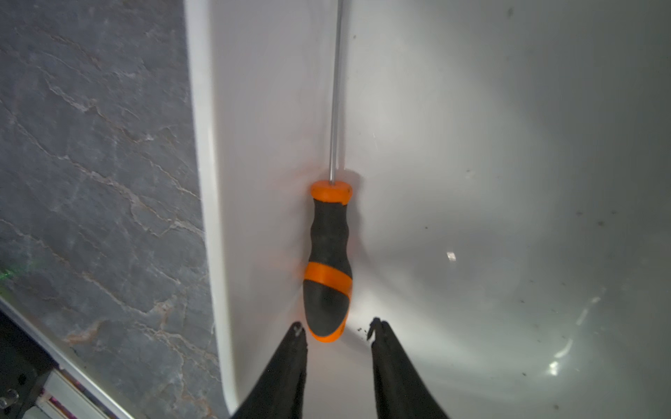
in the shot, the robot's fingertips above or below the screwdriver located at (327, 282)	below
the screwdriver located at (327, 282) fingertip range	2.8 centimeters
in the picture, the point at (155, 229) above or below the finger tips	above
